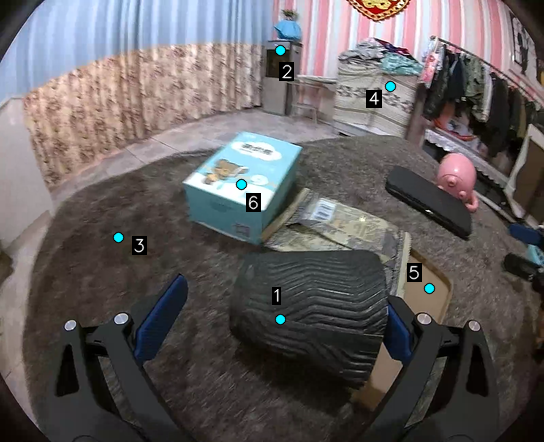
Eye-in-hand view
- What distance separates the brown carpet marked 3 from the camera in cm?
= 16.0
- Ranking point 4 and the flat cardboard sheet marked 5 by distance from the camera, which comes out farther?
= point 4
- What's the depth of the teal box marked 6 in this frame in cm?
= 16.1
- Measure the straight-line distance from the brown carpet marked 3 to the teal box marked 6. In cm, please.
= 13.0
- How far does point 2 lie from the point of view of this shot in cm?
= 196.0
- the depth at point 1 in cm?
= 7.8
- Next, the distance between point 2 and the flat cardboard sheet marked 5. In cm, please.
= 275.8
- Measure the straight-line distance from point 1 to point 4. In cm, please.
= 203.5
